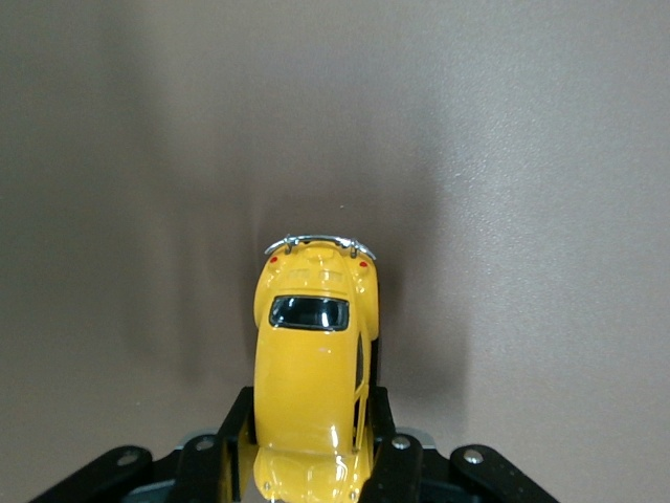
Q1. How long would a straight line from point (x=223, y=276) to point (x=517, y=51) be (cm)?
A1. 13.6

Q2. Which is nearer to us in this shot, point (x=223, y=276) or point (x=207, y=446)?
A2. point (x=207, y=446)

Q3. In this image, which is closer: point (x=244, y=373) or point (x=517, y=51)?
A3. point (x=517, y=51)

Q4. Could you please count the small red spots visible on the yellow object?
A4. There are two small red spots.

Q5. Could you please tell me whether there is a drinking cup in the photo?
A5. No, there is no drinking cup in the photo.

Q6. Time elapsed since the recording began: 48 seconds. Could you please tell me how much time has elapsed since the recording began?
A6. 48 seconds.

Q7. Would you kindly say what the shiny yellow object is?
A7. A toy car.

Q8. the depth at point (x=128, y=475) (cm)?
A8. 10.2

